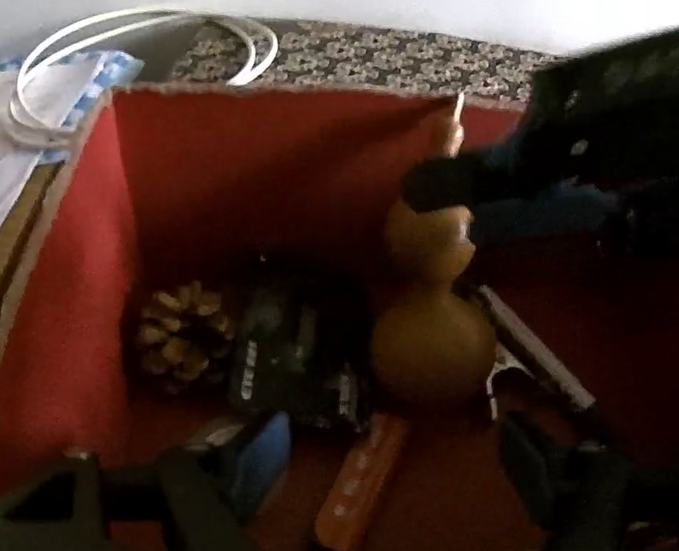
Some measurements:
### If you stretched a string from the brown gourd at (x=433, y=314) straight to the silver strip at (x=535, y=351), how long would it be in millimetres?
83 millimeters

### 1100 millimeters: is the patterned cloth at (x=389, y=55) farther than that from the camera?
no

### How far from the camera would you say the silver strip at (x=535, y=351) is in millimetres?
270 millimeters

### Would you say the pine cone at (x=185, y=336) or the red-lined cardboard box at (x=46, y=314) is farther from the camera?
the pine cone

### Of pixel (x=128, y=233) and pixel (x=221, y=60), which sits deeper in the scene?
pixel (x=221, y=60)

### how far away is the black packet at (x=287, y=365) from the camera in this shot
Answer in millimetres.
236 millimeters

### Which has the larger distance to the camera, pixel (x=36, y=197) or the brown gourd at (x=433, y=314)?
pixel (x=36, y=197)

